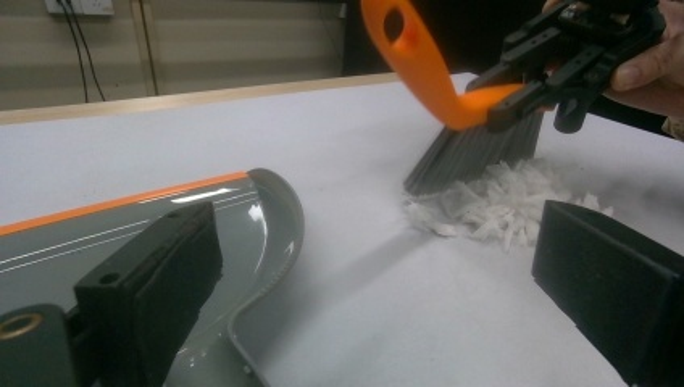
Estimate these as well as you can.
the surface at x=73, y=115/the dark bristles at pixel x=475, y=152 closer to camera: The dark bristles at pixel x=475, y=152.
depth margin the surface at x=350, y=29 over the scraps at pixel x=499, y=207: 1280 millimetres.
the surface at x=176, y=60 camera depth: 1329 millimetres.
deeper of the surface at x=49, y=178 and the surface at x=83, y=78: The surface at x=83, y=78.
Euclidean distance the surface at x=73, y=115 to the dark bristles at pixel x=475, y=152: 413 millimetres.
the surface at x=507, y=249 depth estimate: 241 millimetres.
